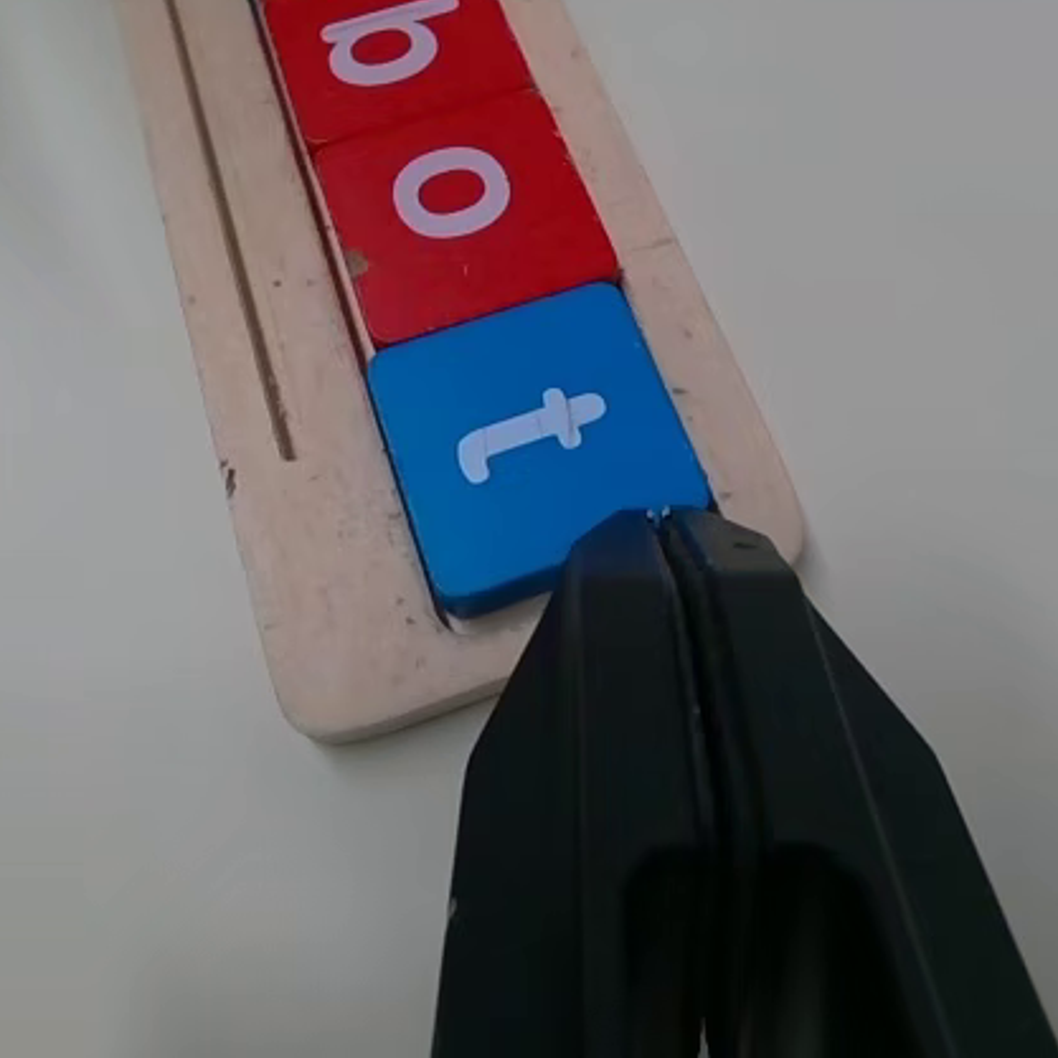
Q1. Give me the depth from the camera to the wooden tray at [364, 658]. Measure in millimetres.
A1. 103 millimetres

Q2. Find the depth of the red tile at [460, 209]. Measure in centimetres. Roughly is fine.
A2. 12 centimetres

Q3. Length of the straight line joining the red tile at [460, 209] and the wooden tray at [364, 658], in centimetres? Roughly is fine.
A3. 6 centimetres

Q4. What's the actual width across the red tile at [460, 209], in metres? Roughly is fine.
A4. 0.03 metres

